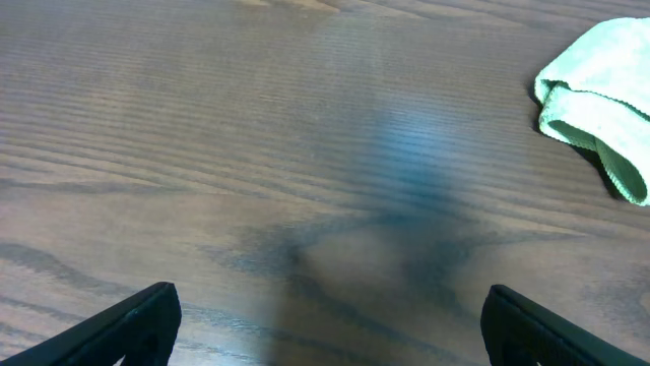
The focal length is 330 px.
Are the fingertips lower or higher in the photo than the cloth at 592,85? In the photo, the fingertips appear lower than the cloth at 592,85.
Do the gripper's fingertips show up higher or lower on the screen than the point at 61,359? The gripper's fingertips are higher in the photo.
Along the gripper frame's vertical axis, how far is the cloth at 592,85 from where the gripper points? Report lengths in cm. Move 3.4 cm up.
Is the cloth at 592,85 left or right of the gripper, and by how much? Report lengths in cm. 18.0 cm to the right, more or less.
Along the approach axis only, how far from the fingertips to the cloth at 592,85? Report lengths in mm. About 157 mm.
